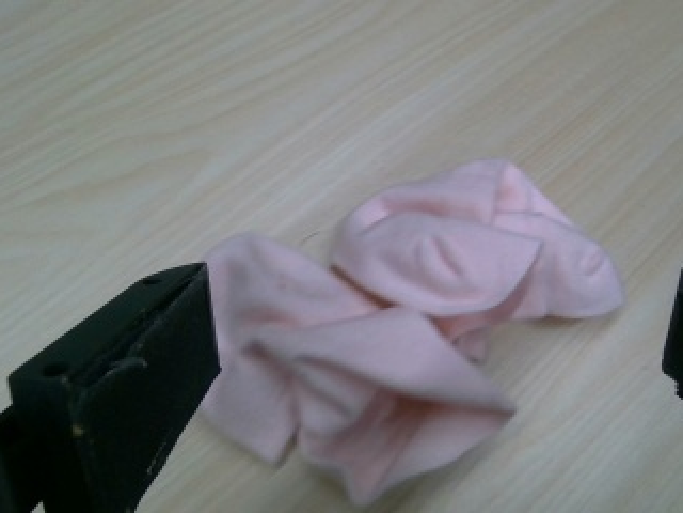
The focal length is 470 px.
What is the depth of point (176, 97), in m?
0.206
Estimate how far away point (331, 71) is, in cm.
22.3
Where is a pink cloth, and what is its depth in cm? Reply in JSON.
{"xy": [351, 379], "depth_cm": 15.1}
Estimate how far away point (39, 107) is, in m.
0.196
